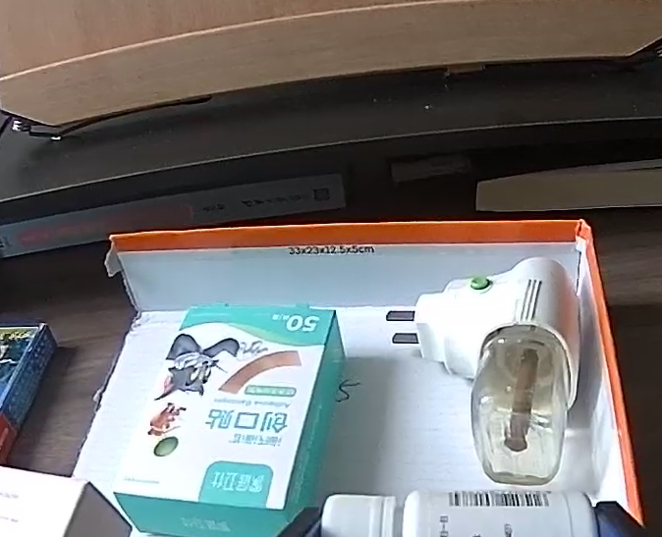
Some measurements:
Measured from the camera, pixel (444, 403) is 300 mm away.
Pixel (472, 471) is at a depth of 272 mm.
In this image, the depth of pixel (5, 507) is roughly 175 mm.
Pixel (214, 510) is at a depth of 246 mm.
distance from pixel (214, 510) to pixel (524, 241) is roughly 174 mm
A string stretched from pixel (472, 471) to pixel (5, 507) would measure 174 mm.
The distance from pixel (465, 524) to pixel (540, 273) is 176 mm.
